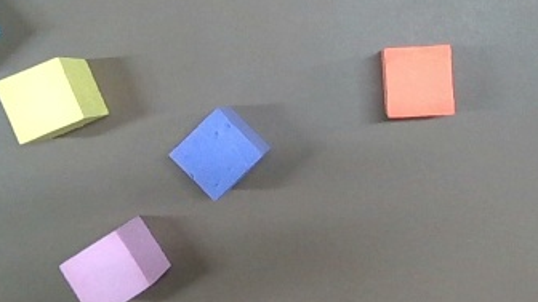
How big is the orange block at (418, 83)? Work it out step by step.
Physical size ≈ 6.2 cm
Edges: (416, 47), (420, 118)
Apparent size = √((420 − 416)² + (118 − 47)²) = 71 px
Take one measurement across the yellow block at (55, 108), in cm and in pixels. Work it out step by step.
Physical size ≈ 6.4 cm
Edges: (37, 66), (65, 132)
Apparent size = √((65 − 37)² + (132 − 66)²) = 72 px
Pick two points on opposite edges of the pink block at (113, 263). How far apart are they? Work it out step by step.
Physical size ≈ 5.9 cm
Edges: (98, 240), (133, 295)
Apparent size = √((133 − 98)² + (295 − 240)²) = 65 px
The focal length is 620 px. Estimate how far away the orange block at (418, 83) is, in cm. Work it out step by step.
Distance = focal length × physical size / apparent size = 620 × 6.2 / 71 = 54.1 cm
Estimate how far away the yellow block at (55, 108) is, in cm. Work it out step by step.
Distance = focal length × physical size / apparent size = 620 × 6.4 / 72 = 55.1 cm
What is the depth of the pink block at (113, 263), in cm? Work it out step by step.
Distance = focal length × physical size / apparent size = 620 × 5.9 / 65 = 56.3 cm
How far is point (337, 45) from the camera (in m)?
0.60
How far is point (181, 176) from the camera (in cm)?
60.9
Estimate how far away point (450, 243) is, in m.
0.61
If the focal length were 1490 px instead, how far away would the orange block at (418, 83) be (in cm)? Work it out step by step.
Distance = focal length × physical size / apparent size = 1490 × 6.2 / 71 = 130.1 cm
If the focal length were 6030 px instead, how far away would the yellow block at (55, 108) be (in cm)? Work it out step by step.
Distance = focal length × physical size / apparent size = 6030 × 6.4 / 72 = 536.0 cm
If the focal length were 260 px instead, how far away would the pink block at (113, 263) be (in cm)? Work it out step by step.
Distance = focal length × physical size / apparent size = 260 × 5.9 / 65 = 23.6 cm
